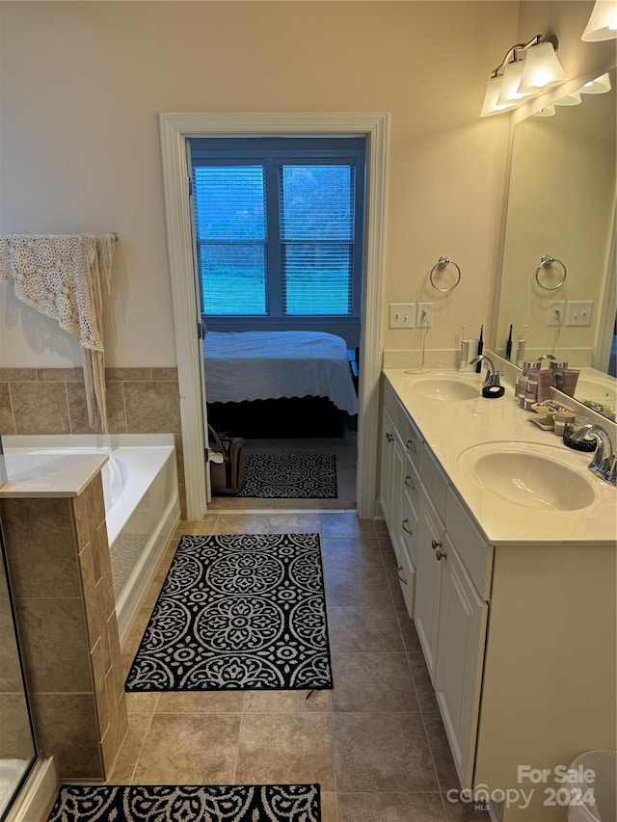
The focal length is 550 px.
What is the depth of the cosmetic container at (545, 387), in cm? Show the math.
Opposite edges: (546, 369), (543, 401)
Real size ≈ 12.8 cm
Apparent size = √((546 - 543)² + (401 - 369)²) = 32 px
Distance = focal length × real size / apparent size = 550 × 12.8 / 32 = 220.0 cm
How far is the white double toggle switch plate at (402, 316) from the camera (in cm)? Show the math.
Opposite edges: (388, 316), (415, 316)
Real size ≈ 14.3 cm
Apparent size = 415 - 388 = 27 px
Distance = focal length × real size / apparent size = 550 × 14.3 / 27 = 291.3 cm
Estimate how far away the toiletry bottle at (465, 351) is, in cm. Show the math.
Opposite edges: (465, 327), (462, 371)
Real size ≈ 23.1 cm
Apparent size = √((465 - 462)² + (371 - 327)²) = 44 px
Distance = focal length × real size / apparent size = 550 × 23.1 / 44 = 288.8 cm
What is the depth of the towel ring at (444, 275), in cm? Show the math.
Opposite edges: (454, 261), (435, 291)
Real size ≈ 18.4 cm
Apparent size = √((454 - 435)² + (291 - 261)²) = 36 px
Distance = focal length × real size / apparent size = 550 × 18.4 / 36 = 281.1 cm
